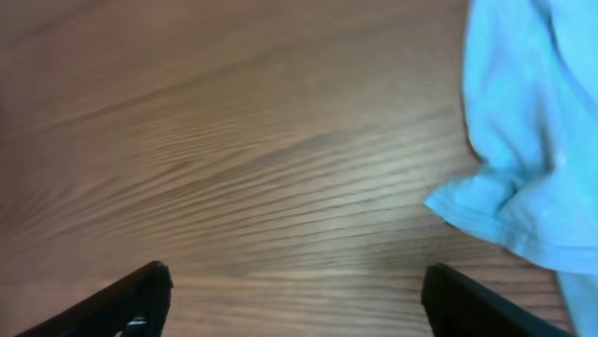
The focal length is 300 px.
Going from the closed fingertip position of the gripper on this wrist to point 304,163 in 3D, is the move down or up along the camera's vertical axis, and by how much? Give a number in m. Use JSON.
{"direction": "up", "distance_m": 0.038}

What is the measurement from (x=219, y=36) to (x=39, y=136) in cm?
31.0

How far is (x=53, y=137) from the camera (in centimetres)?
41.3

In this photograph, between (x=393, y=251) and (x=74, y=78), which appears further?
(x=74, y=78)

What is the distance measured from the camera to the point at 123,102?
1.216ft

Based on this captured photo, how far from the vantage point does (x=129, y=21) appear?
1.256 ft

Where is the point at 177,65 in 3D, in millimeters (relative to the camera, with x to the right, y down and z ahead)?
(-137, -116, 346)

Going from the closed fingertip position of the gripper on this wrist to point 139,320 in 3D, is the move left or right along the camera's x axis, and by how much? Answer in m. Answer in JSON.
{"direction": "left", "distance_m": 0.041}

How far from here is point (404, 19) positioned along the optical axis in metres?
0.259

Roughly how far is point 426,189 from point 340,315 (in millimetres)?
125

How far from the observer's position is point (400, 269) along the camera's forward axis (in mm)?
239

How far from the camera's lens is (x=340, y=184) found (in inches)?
10.37

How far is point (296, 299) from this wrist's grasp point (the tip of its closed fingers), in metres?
0.189

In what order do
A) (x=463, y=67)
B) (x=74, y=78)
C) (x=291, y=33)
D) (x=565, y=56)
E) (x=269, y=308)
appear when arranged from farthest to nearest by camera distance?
(x=74, y=78), (x=291, y=33), (x=269, y=308), (x=463, y=67), (x=565, y=56)

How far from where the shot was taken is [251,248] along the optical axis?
0.942 ft

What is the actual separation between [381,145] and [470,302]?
0.193 m

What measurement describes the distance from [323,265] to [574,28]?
235mm

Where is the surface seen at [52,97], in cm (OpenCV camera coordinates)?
(-34.3, -9.8, 42.2)

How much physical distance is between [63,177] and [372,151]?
0.399m

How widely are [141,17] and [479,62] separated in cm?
37.9

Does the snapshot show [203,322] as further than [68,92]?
No

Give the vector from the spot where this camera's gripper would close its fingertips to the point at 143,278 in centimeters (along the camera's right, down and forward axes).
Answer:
(-4.0, -0.6, -1.5)

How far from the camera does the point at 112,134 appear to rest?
371mm

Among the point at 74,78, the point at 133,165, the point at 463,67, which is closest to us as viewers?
the point at 463,67

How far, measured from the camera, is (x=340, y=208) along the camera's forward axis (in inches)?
10.28

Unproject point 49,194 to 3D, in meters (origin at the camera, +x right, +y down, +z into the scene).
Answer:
(-0.332, 0.036, 0.403)

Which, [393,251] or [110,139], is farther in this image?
[110,139]
